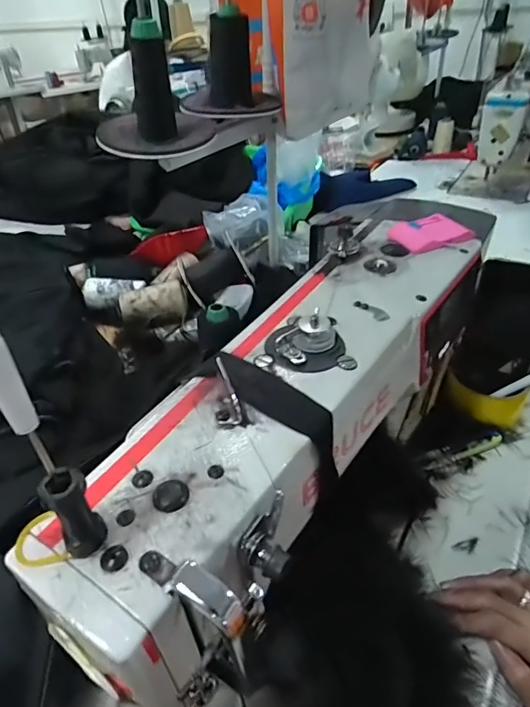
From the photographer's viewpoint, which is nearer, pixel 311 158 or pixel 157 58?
pixel 157 58

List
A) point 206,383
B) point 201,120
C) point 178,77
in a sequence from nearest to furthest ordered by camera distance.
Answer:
point 206,383 → point 201,120 → point 178,77

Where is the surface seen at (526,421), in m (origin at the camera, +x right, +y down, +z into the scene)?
(0.304, 0.079, 0.522)

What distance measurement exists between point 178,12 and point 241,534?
4.210 feet

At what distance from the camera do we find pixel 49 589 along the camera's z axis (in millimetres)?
182

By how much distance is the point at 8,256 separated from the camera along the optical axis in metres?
0.845

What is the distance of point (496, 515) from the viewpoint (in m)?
0.439

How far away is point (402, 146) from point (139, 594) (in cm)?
152.7

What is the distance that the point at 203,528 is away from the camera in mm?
201

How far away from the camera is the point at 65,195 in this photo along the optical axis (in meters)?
1.010

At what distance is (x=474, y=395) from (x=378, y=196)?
78.3cm

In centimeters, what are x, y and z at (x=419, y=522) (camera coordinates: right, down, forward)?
(14.8, 16.2, 43.1)

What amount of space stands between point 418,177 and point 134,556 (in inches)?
54.87

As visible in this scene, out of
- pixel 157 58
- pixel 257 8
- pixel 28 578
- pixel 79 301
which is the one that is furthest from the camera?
pixel 79 301

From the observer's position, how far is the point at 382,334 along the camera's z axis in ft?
1.018

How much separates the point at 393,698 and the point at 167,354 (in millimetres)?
420

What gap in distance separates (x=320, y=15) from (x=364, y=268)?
0.304 m

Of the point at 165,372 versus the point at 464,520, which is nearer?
the point at 464,520

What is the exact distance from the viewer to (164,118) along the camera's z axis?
18.48 inches

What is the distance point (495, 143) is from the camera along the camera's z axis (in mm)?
1040

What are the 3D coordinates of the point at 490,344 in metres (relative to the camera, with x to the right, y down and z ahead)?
(0.261, -0.011, 0.519)

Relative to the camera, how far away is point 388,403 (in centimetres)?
33.7
